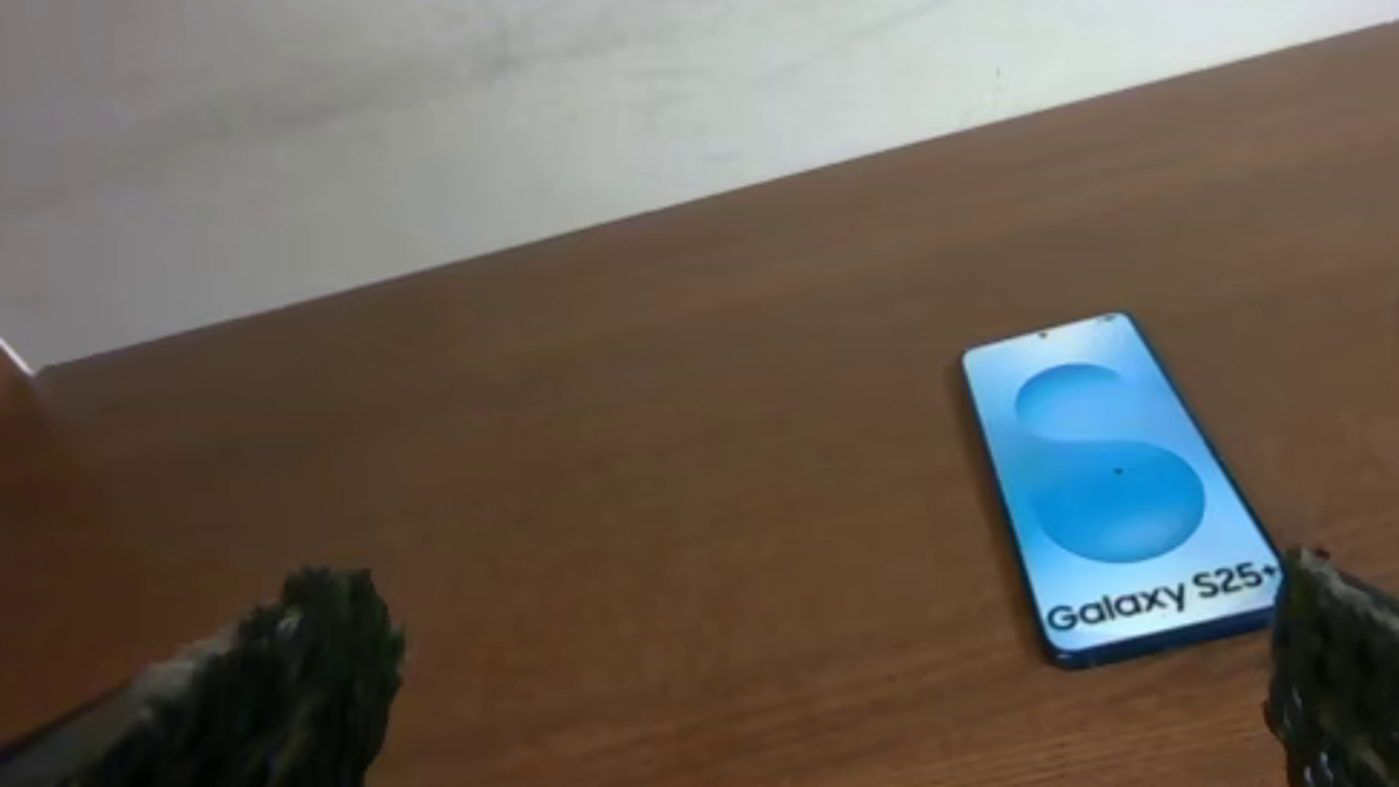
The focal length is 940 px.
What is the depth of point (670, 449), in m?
0.405
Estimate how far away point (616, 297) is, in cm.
53.9
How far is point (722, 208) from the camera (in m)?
0.610
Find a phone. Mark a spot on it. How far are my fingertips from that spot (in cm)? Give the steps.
Where the fingertips would meet: pixel (828, 616), depth ~ 9.5 cm
Phone: pixel (1153, 570), depth ~ 28.4 cm
Forward = object depth - fingertip depth = 28.4 - 9.5 = 18.9 cm
Right of the fingertips ~ 9.7 cm
Down from the fingertips ~ 5.3 cm
Straight-line distance = sqrt(forward**2 + right**2 + down**2) = sqrt(18.9**2 + 9.7**2 + 5.3**2) = 21.9 cm
